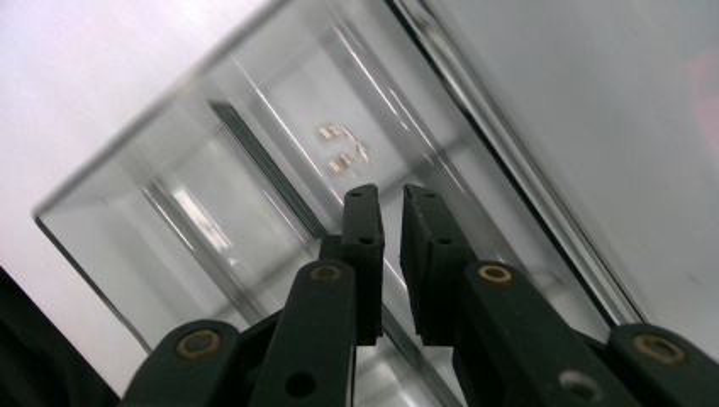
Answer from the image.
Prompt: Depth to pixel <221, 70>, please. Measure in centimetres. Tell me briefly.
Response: Pixel <221, 70> is at a depth of 14.2 centimetres.

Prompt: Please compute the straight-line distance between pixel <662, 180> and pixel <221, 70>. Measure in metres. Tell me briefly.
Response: Measured in 3D, the distance from pixel <662, 180> to pixel <221, 70> is 0.174 metres.

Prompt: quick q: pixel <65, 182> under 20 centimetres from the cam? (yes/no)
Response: Yes

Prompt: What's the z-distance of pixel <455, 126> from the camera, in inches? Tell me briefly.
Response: From the lens, pixel <455, 126> is about 5.5 inches away.

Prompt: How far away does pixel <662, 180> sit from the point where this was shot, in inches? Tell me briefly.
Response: The z-distance from the camera to pixel <662, 180> is 5.5 inches.

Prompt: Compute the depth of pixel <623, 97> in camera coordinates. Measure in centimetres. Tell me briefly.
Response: The camera sees pixel <623, 97> at a depth of 13.5 centimetres.

